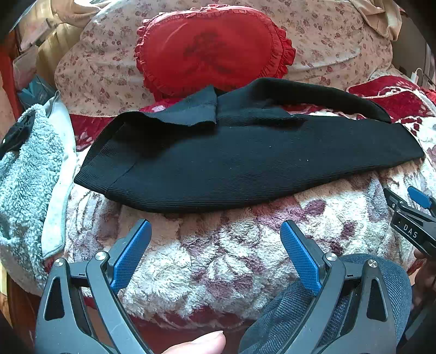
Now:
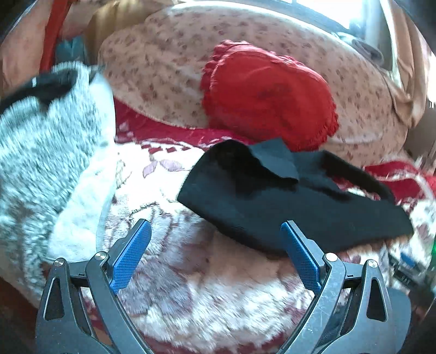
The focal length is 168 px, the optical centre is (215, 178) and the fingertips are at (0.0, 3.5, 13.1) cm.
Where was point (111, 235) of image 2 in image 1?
[69, 223]
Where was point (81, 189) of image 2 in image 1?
[52, 198]
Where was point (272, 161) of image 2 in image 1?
[185, 112]
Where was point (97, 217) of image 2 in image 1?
[60, 213]
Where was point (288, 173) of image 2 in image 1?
[201, 118]
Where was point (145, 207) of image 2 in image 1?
[86, 195]
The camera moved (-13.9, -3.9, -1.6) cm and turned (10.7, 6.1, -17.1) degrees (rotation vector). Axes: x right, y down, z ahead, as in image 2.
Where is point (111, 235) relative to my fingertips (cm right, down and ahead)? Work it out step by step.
Match in image 1: (69, 223)
Lens distortion: too large to triangulate
Depth ≈ 16.1 cm
Right of the camera ≈ -12.3 cm
Down from the camera ≈ 6.8 cm
From the fingertips = (right, down, depth) − fingertips = (-12.3, 6.8, 16.1) − (0.0, 3.5, 13.1) = (-12.3, 3.3, 3.0) cm
Between the fingers? no
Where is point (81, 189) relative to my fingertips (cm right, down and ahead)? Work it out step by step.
Match in image 1: (52, 198)
Lens distortion: too large to triangulate
Depth ≈ 18.1 cm
Right of the camera ≈ -18.9 cm
Down from the camera ≈ 1.5 cm
From the fingertips = (right, down, depth) − fingertips = (-18.9, 1.5, 18.1) − (0.0, 3.5, 13.1) = (-18.9, -2.0, 5.0) cm
Between the fingers? no
